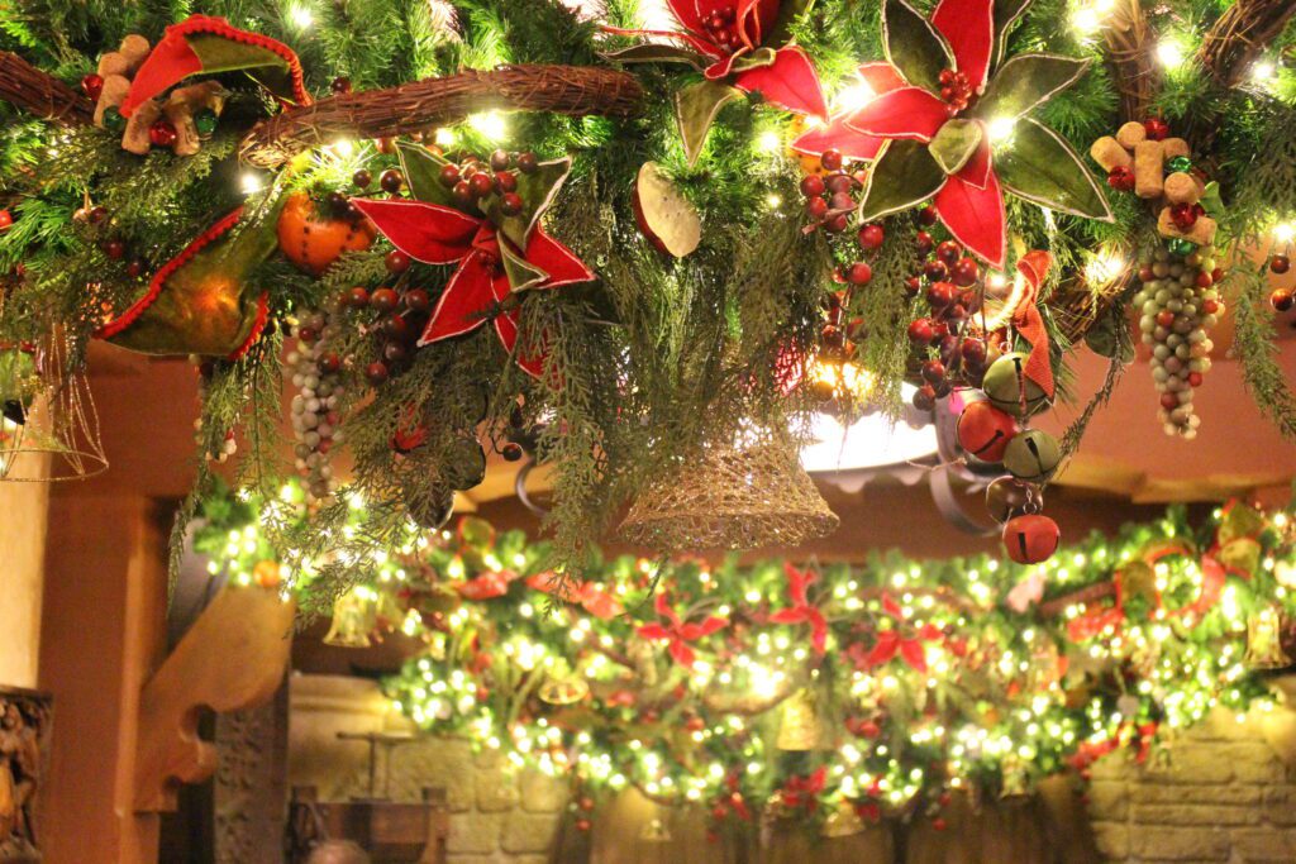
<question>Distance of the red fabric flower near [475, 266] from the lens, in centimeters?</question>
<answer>174.4 cm.</answer>
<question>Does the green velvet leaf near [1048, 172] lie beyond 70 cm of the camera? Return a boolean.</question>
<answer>True</answer>
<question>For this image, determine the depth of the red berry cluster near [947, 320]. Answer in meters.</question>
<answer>1.694 m.</answer>
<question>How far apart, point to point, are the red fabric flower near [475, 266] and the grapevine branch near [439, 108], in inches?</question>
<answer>6.0 in.</answer>
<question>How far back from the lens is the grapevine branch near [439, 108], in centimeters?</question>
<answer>164.2 cm.</answer>
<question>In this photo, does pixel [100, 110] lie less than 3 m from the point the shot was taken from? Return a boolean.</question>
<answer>True</answer>
